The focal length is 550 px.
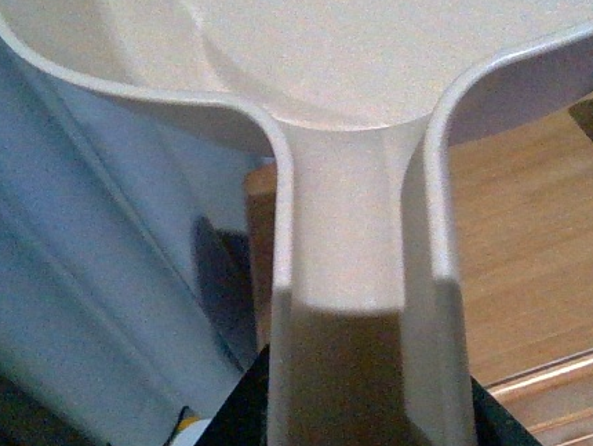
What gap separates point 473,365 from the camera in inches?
15.86

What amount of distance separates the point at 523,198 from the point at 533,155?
65 mm

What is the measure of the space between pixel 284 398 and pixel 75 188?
2.037ft

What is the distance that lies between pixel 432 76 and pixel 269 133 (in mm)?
91

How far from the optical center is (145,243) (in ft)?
2.385

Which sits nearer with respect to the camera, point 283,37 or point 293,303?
point 293,303

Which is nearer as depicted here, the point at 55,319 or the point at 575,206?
the point at 575,206

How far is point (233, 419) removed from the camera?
0.256 ft

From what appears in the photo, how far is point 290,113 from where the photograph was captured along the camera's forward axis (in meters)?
0.177

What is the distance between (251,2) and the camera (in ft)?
0.620

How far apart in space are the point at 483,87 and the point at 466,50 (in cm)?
8.5

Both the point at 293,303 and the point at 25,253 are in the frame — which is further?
the point at 25,253

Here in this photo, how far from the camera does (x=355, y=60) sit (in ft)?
0.579

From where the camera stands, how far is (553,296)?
1.403 feet

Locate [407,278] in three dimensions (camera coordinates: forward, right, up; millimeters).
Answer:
(94, 19, -10)

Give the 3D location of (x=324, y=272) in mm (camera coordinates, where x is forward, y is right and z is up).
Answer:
(96, 5, -9)

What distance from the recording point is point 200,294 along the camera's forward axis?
757 mm
